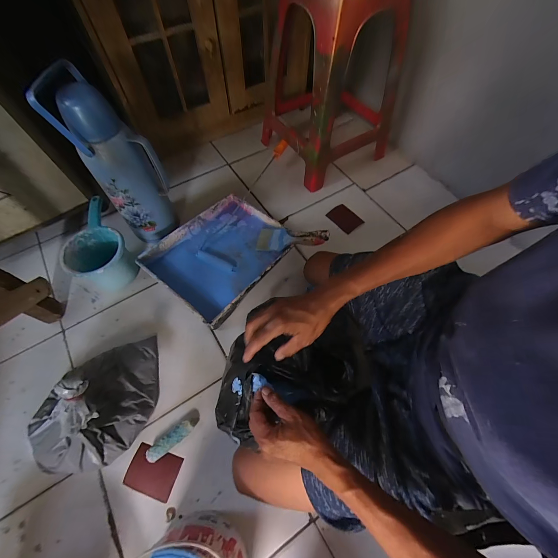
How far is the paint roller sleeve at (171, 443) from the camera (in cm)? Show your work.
Edges: (147, 461), (196, 419)
Physical span parallel to the image plane ~ 13.7 cm
Span in the image = sqrt((196 - 147)**2 + (461 - 419)**2) = 65 px
Focal length ~ 260 px
Depth = focal length * physical span / span in the image = 260 * 13.7 / 65 = 54.8 cm
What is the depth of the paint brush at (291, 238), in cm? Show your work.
Edges: (257, 239), (328, 239)
Physical span parallel to the image plane ~ 19.9 cm
Span in the image = 328 - 257 = 71 px
Depth = focal length * physical span / span in the image = 260 * 19.9 / 71 = 72.9 cm
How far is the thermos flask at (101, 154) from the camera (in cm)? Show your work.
Edges: (45, 69), (175, 229)
Physical span parallel to the image plane ~ 48.8 cm
Span in the image = sqrt((175 - 45)**2 + (229 - 69)**2) = 206 px
Depth = focal length * physical span / span in the image = 260 * 48.8 / 206 = 61.6 cm
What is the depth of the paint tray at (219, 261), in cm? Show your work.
Edges: (256, 208), (176, 295)
Physical span parallel to the image plane ~ 32.6 cm
Span in the image = sqrt((256 - 176)**2 + (295 - 208)**2) = 118 px
Depth = focal length * physical span / span in the image = 260 * 32.6 / 118 = 71.8 cm
